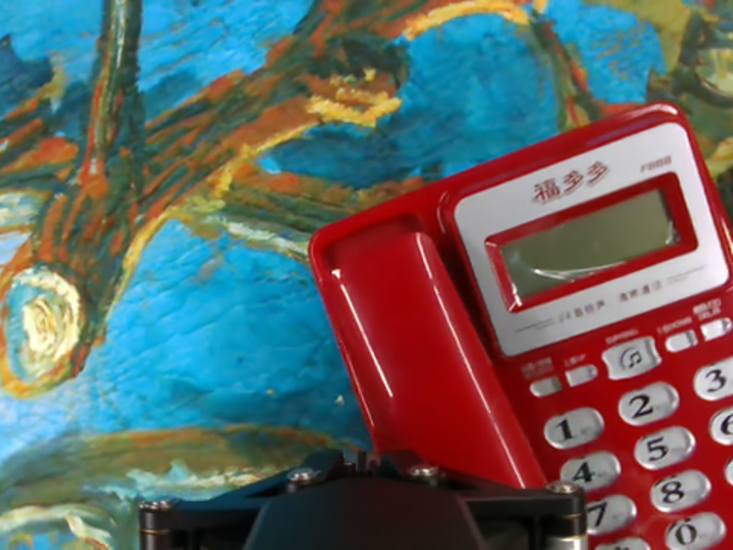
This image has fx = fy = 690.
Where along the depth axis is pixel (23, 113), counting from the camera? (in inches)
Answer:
14.6 in
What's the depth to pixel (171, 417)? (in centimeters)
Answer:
34.8 cm
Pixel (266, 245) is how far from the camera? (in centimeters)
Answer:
34.9 cm
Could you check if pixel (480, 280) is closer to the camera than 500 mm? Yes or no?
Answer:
yes
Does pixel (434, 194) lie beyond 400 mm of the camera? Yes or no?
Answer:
no
